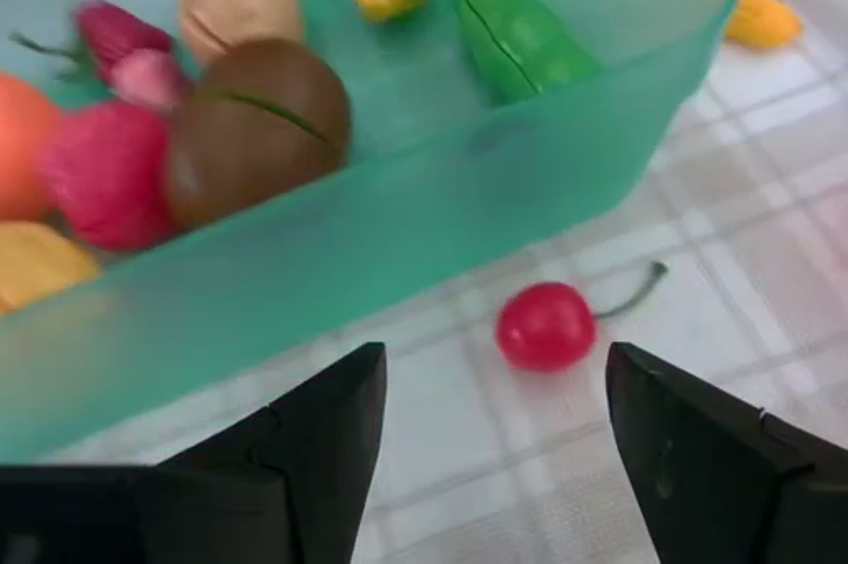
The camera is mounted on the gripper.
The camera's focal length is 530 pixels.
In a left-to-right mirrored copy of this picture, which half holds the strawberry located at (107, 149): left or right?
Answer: right
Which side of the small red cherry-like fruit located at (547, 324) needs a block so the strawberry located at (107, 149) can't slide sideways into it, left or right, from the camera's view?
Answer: left
